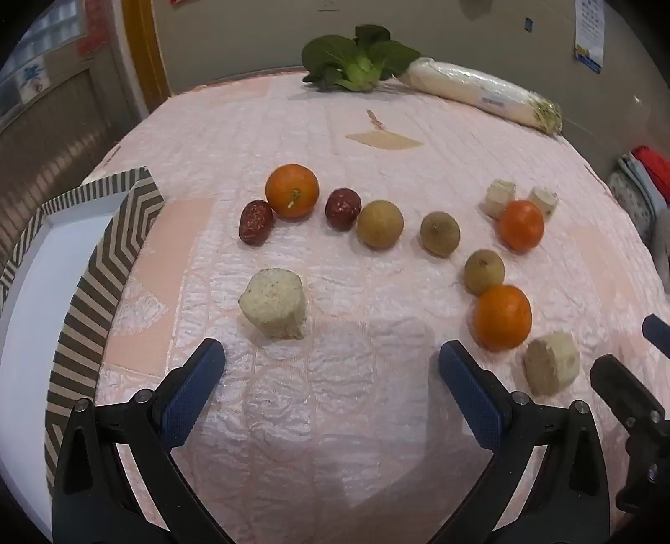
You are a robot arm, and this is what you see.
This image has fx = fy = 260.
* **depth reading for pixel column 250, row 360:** 110 mm
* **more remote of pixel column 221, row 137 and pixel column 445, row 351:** Pixel column 221, row 137
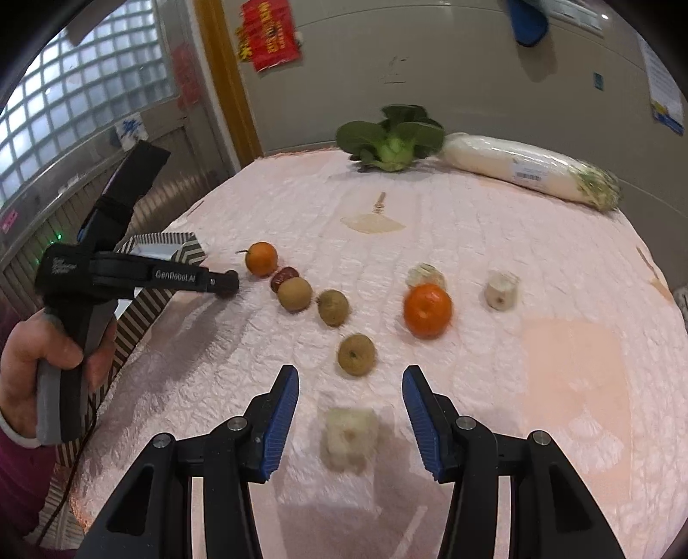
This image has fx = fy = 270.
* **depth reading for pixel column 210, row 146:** 611 mm
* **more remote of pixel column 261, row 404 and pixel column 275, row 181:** Pixel column 275, row 181
